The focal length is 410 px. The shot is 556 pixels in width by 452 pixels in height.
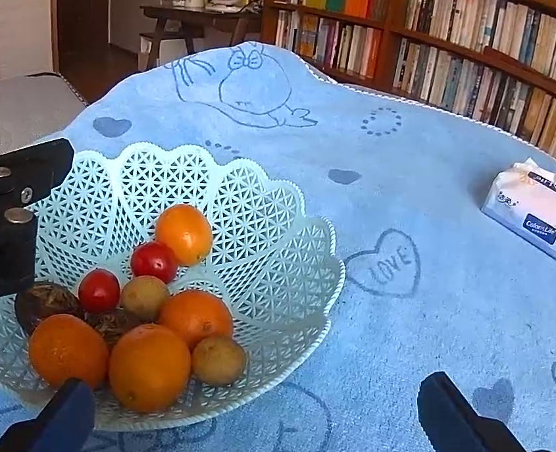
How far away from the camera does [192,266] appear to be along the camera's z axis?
0.27 m

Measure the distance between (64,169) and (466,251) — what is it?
30.6 cm

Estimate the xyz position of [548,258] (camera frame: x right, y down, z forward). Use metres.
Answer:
(0.261, 0.025, 0.326)

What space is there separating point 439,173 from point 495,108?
1.03 meters

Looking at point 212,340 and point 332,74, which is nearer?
point 212,340

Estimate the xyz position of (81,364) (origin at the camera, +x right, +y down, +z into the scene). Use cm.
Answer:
(-8.1, 5.6, 14.6)

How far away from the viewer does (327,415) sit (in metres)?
0.19

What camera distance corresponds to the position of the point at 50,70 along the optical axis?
9.939 feet

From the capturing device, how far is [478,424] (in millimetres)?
79

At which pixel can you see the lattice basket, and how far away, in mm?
(260,198), 278 mm

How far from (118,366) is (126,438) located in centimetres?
4.3

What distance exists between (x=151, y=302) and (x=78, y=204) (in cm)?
10.5

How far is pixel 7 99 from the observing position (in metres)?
1.61

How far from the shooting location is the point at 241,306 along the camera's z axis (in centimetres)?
24.5

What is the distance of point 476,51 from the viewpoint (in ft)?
3.88

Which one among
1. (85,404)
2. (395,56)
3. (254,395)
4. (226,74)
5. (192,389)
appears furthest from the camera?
(395,56)

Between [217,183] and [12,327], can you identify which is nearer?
[12,327]

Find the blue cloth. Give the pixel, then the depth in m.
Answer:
(392, 290), 0.273 m

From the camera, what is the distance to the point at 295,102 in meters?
0.52
